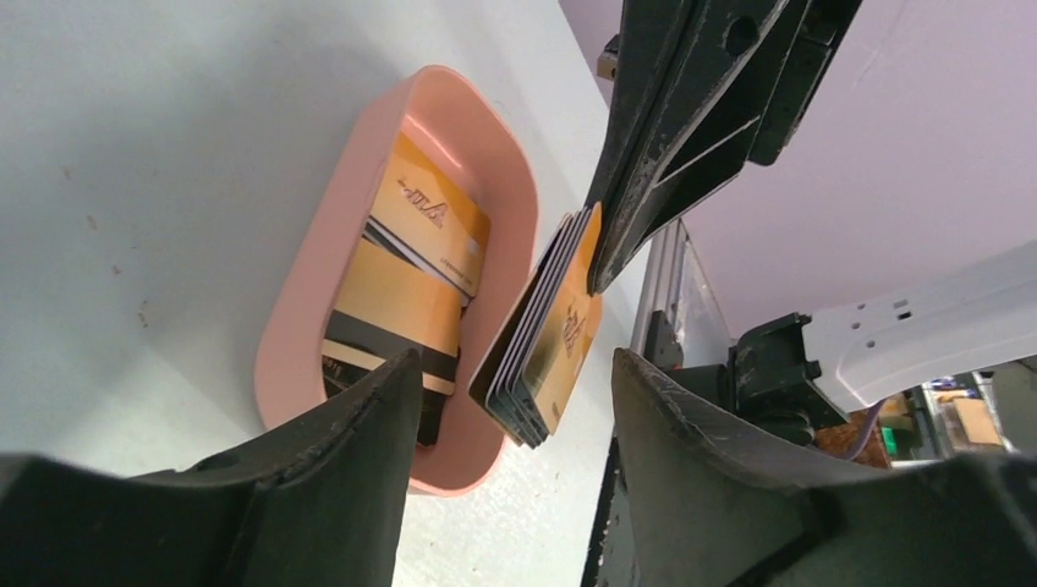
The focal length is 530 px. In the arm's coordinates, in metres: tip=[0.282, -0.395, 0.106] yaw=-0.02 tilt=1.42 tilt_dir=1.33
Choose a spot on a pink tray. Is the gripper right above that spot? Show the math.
Pink tray: at (433, 109)
Going straight down, the gripper lands at: (515, 358)
Offset right in the image ≈ 0.026 m (as if seen from straight overhead; perspective puts the point's pixel left of the landing spot)
Offset up in the image ≈ 0.152 m
Image right, in the arm's axes = (cos(yaw), sin(yaw)) = (cos(-0.02), sin(-0.02)) = (1.000, -0.020)
Image up, in the arm's axes = (-sin(yaw), cos(yaw)) = (0.020, 1.000)
Move = offset right · image right + offset up · image up = 0.026 · (1.000, -0.020) + 0.152 · (0.020, 1.000) = (0.029, 0.151) m
Target = tip + move = (0.282, -0.395) + (0.029, 0.151) = (0.311, -0.244) m
Distance to move = √(0.029² + 0.151²) = 0.154 m
Lined up (within 0.02 m)? 0.154 ≥ 0.02, so no
